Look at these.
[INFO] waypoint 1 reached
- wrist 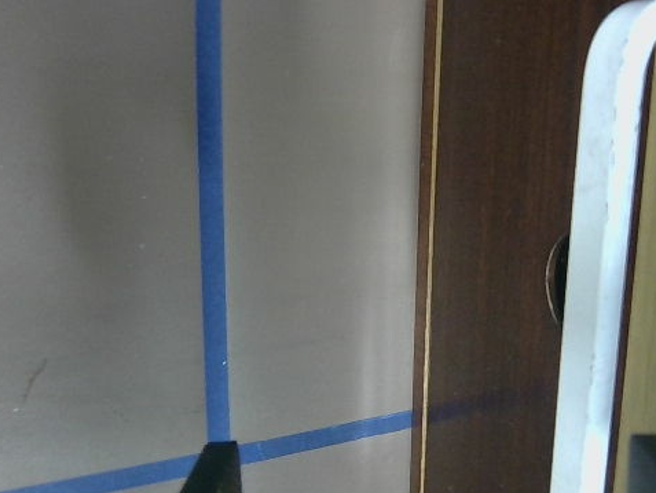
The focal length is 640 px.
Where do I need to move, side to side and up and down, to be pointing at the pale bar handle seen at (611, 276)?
right 4.2 centimeters / up 4.6 centimeters
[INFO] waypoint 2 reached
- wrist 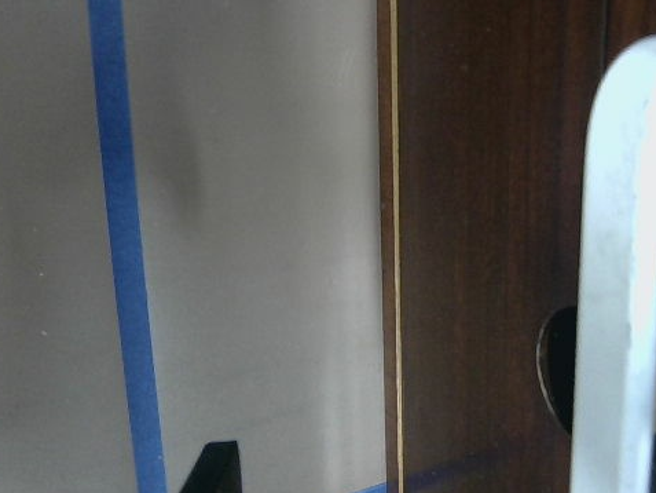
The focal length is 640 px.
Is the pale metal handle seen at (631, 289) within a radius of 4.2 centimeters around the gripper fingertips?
no
